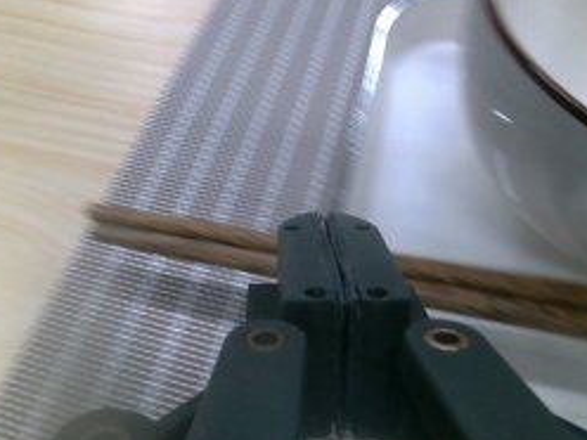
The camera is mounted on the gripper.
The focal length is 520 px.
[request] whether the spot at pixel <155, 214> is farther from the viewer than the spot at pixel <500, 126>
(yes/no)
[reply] Yes
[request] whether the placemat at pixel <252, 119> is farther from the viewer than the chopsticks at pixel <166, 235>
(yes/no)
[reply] Yes
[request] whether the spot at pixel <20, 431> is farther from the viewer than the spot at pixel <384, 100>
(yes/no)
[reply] No
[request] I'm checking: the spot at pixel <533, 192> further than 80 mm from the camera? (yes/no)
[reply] Yes
